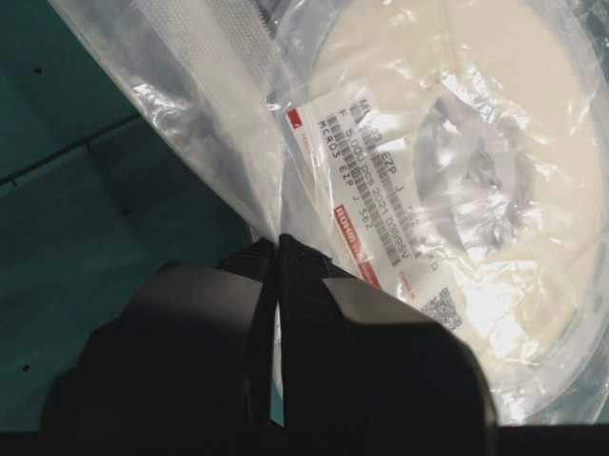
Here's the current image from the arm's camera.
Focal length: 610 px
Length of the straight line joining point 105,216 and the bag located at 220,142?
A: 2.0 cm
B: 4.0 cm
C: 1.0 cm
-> B
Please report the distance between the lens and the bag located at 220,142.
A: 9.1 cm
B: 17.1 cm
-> B
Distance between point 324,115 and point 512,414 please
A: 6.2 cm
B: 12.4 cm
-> B
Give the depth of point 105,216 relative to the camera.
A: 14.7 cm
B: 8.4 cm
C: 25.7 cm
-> A
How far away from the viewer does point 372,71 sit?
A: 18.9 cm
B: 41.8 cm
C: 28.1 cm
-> A
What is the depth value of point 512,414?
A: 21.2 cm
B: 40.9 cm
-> A
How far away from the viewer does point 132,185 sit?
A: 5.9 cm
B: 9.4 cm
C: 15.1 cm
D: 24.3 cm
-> C
